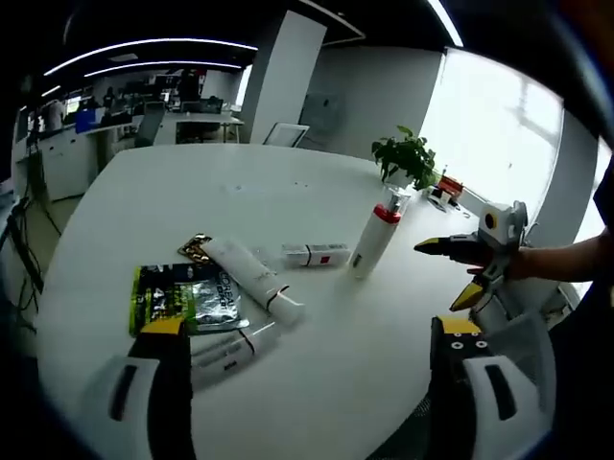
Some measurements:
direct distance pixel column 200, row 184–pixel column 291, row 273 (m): 0.4
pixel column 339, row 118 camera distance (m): 3.0
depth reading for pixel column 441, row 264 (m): 0.5
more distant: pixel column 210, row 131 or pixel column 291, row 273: pixel column 210, row 131
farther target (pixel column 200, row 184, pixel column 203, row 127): pixel column 203, row 127
